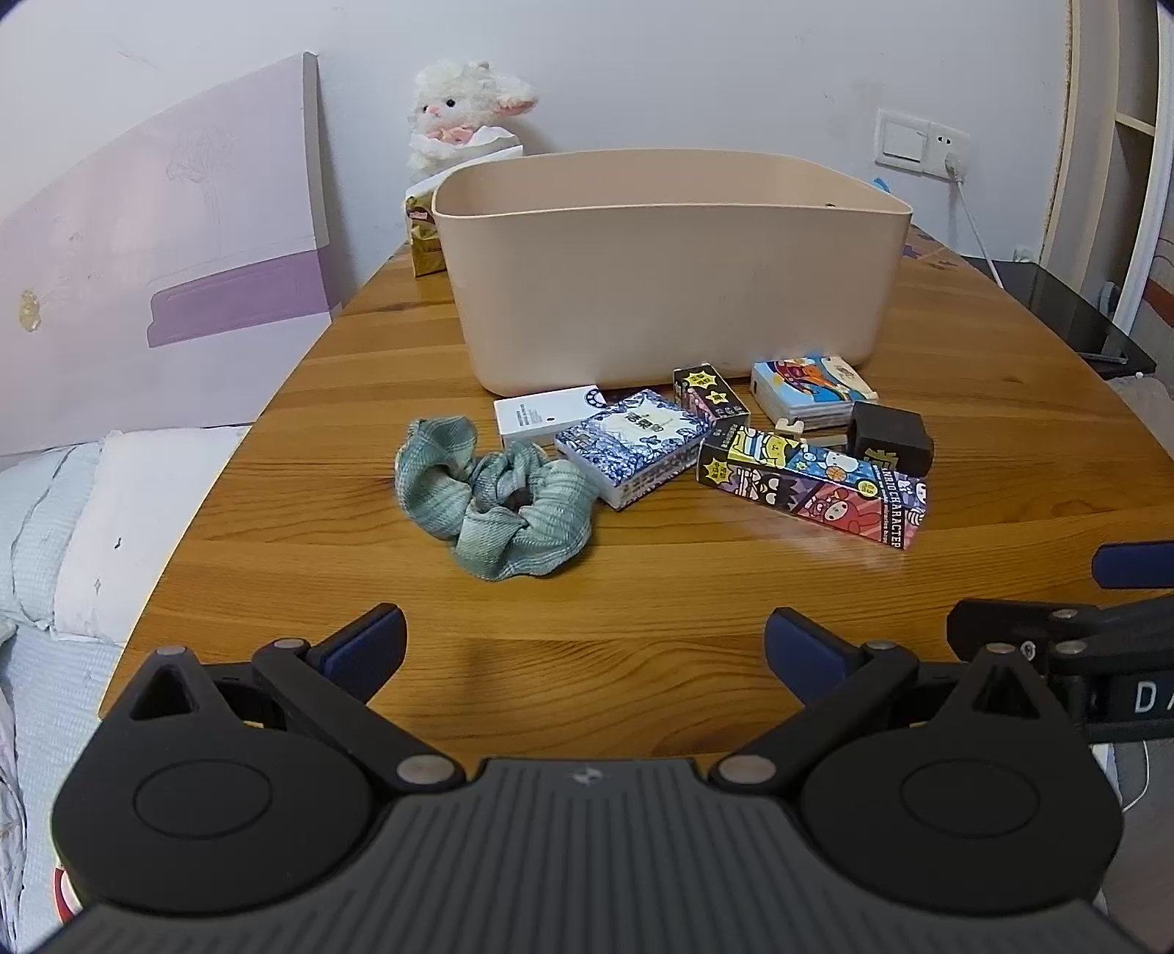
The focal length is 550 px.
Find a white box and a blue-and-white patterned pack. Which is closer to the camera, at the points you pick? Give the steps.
White box: pixel (547, 414), depth ≈ 29.5 cm
Blue-and-white patterned pack: pixel (630, 444), depth ≈ 26.0 cm
Depths: 26.0 < 29.5
Closer: blue-and-white patterned pack
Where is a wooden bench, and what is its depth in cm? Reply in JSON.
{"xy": [734, 601], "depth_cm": 21.8}
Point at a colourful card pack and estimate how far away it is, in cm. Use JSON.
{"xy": [811, 388], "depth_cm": 29.2}
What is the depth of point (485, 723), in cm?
18.3
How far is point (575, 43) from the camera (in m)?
0.547
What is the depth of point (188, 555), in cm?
24.5
